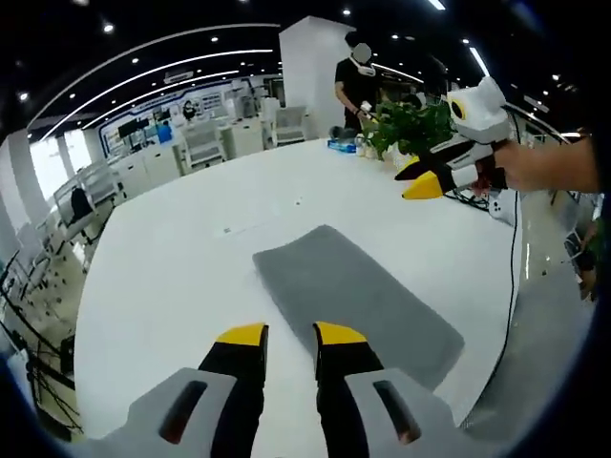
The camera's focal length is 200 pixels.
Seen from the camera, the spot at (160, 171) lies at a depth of 1.99 m.
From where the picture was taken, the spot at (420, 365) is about 0.20 m away.
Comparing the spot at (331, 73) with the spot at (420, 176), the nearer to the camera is the spot at (420, 176).
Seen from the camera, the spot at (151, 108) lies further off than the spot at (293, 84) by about 0.94 m.
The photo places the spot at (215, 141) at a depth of 2.21 m.
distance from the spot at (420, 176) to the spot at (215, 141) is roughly 2.58 m
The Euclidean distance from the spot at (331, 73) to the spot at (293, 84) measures 1.03 m.
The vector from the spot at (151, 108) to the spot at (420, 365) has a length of 6.99 m.
